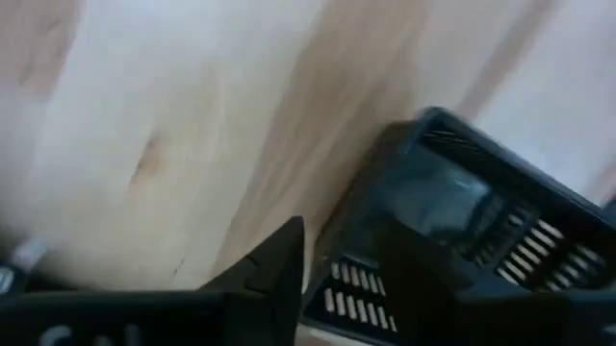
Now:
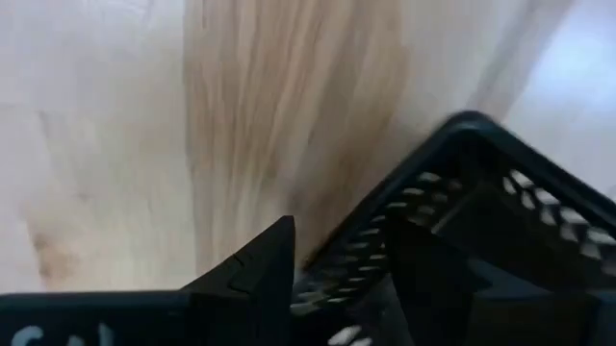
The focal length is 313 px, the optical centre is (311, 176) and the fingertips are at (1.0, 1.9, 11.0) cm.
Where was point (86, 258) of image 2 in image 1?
[174, 163]
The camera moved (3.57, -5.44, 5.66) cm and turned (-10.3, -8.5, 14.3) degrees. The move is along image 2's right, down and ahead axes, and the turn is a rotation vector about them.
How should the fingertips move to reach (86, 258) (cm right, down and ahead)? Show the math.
In image 1: (174, 163)
Lens distortion: small
With the camera's turn undone = (174, 163) rotated by (10.3, 8.5, -14.3) degrees = (219, 136)
Parallax in x = 219 − 86 = 133 px
Pixels from centre = 219 − 311 = -92 px
Depth = (focal length × move right − pixels from centre × move ahead) ÷ parallax = (313 × 3.57 − (-92) × 5.66) ÷ 133 = (1117.41 − (-520.72)) ÷ 133 = 1638.13 ÷ 133 = 12.3 cm
Right of the camera ≈ -9.0 cm
Down from the camera ≈ 3.3 cm
From the fingertips = (right, down, depth) − fingertips = (-9.0, 3.3, 12.3) − (1.0, 1.9, 11.0) = (-10.0, 1.4, 1.3) cm
Between the fingers? no
